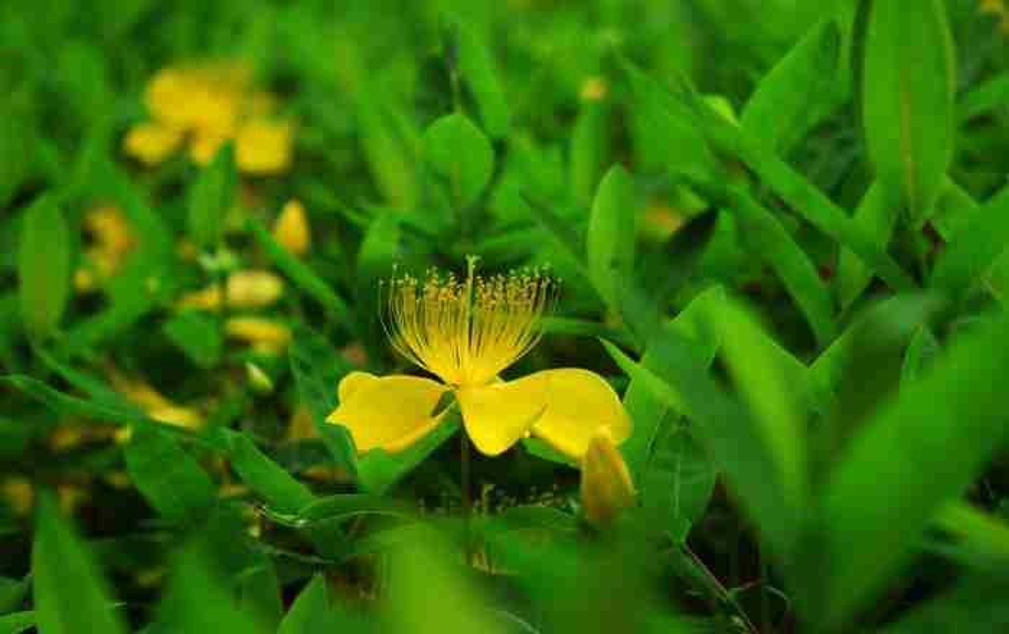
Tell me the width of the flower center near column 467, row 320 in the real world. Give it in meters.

Approximately 0.034m

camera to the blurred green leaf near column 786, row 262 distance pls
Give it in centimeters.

Approximately 35.4cm

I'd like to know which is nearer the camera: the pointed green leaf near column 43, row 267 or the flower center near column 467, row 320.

The flower center

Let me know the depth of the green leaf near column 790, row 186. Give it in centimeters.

Approximately 34.5cm

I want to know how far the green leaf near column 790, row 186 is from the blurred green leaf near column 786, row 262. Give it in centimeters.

Approximately 1.8cm

